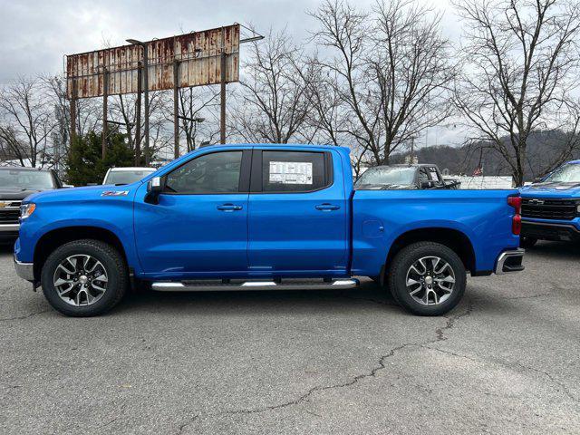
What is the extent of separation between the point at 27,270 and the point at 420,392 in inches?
158

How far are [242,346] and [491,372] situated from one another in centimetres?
204

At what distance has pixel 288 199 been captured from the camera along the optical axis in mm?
4730

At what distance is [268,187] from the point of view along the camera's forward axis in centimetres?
482

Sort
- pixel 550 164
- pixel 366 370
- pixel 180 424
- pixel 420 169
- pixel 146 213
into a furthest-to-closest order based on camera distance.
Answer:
1. pixel 550 164
2. pixel 420 169
3. pixel 146 213
4. pixel 366 370
5. pixel 180 424

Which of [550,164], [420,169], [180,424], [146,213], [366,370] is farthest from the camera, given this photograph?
[550,164]

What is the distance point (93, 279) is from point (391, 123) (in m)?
15.3

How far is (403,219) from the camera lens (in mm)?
4742

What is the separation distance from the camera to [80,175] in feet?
102

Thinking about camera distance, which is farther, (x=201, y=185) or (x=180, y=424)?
(x=201, y=185)

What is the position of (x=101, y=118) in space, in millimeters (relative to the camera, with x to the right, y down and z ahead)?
(-17626, -9257, 41312)

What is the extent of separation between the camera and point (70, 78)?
2964 cm

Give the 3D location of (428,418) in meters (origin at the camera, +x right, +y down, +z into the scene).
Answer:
(0.86, 1.24, 2.74)

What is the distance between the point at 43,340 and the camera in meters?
4.04

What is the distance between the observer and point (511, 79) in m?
15.0

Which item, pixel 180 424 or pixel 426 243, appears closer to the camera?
pixel 180 424

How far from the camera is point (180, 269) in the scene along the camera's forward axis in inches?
187

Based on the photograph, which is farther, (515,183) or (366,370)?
(515,183)

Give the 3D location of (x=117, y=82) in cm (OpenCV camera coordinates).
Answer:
(-1076, -844, 2759)

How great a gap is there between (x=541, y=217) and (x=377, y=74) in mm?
10928

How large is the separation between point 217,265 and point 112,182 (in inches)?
326

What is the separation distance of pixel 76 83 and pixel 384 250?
30.2 metres

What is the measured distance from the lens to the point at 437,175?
1127 cm
